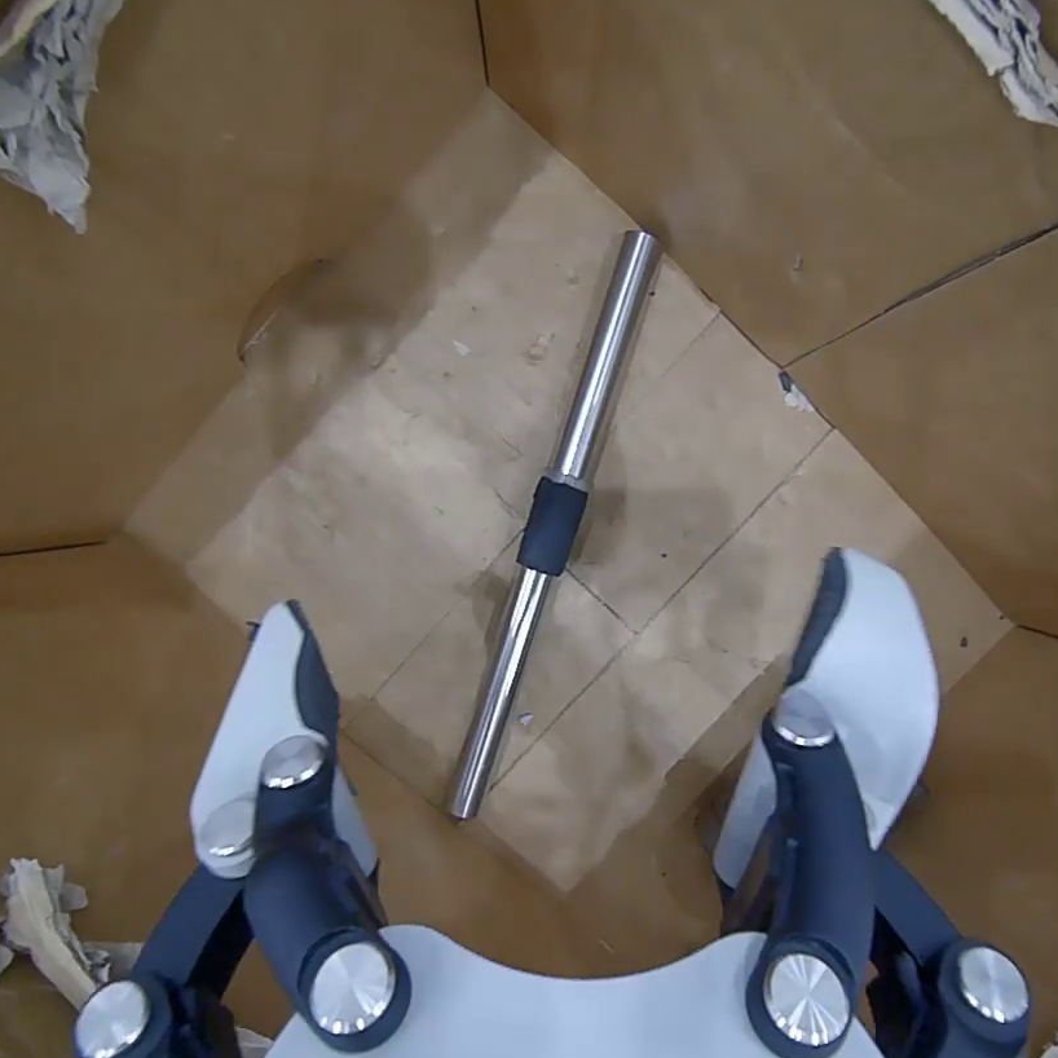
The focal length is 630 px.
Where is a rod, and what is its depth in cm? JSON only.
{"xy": [560, 496], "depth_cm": 22.3}
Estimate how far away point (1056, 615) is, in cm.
21.6
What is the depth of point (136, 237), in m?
0.140
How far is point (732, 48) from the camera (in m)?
0.121
